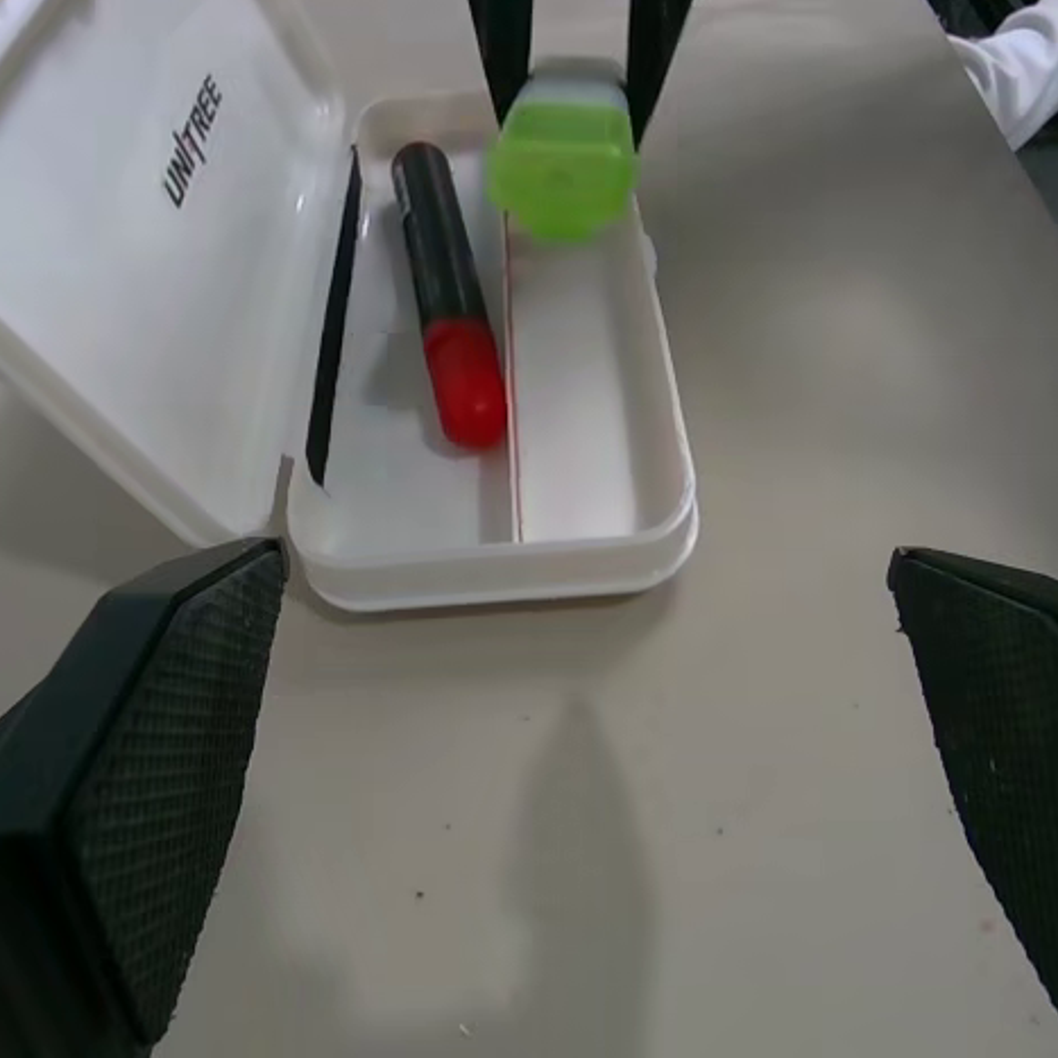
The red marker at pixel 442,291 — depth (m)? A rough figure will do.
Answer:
around 0.23 m
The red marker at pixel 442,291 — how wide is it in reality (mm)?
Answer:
around 16 mm
